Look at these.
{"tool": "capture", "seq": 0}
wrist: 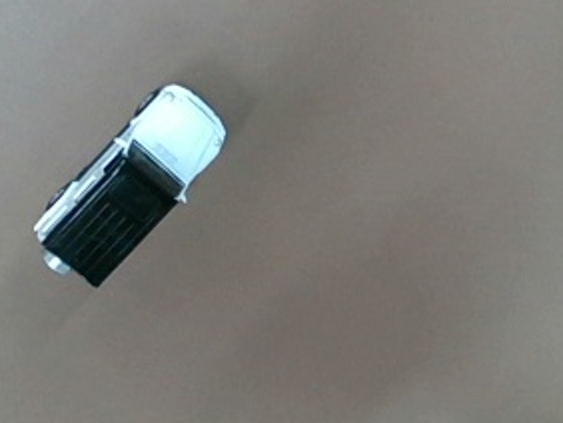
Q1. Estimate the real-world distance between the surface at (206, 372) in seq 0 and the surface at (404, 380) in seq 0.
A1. 14.6cm.

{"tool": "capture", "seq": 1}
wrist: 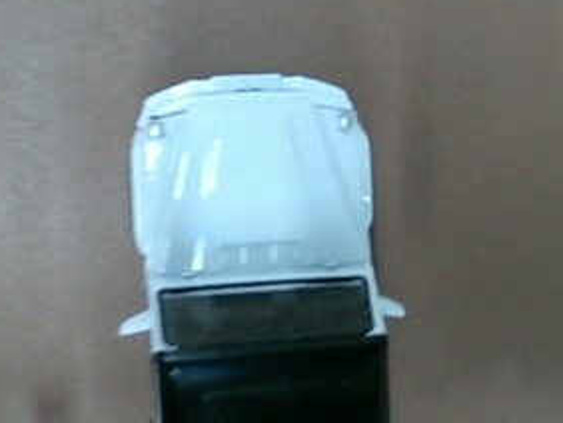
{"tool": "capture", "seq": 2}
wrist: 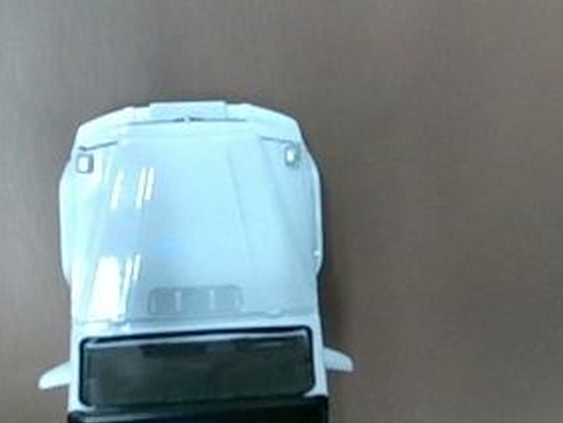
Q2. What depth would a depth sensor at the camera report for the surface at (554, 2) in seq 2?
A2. 17.9cm.

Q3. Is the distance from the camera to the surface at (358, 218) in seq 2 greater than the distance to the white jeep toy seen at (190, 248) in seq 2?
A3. Yes.

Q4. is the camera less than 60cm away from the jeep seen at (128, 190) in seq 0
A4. Yes.

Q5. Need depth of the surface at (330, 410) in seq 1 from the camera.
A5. 14.2cm.

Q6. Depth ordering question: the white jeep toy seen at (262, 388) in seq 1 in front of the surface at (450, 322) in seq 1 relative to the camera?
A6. Yes.

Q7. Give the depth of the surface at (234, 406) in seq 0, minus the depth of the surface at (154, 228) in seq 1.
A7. 38.6cm.

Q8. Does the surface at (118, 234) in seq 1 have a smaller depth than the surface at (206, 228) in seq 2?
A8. No.

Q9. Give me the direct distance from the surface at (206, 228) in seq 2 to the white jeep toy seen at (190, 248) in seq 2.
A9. 0.5cm.

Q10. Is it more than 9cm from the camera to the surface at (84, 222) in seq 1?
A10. Yes.

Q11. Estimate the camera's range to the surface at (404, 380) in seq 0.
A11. 57.1cm.

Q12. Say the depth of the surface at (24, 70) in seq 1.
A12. 17.9cm.

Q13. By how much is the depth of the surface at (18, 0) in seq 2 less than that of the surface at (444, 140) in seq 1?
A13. 2.9cm.

